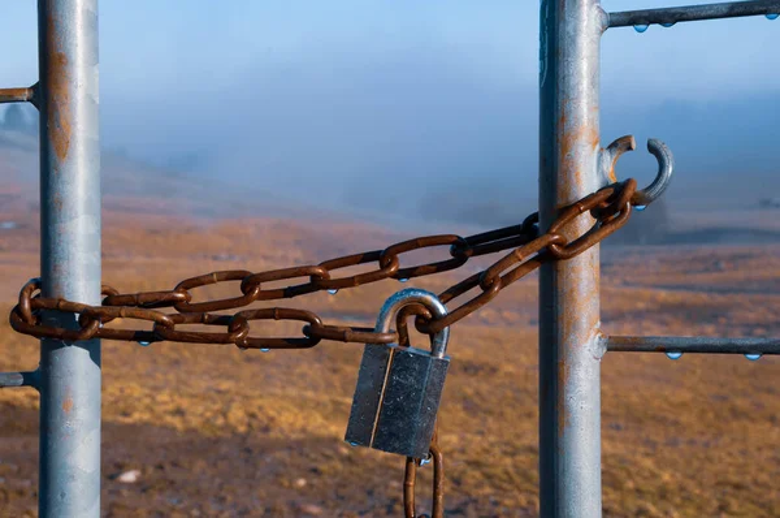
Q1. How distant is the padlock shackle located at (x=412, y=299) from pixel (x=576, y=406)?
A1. Roughly 11 cm.

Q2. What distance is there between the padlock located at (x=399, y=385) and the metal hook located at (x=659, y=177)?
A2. They're about 19 cm apart.

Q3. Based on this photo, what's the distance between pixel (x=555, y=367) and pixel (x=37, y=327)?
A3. Around 30 cm.

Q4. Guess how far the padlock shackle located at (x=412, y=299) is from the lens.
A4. Its depth is about 70 cm.

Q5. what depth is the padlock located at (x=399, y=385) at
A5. Close to 71 cm.

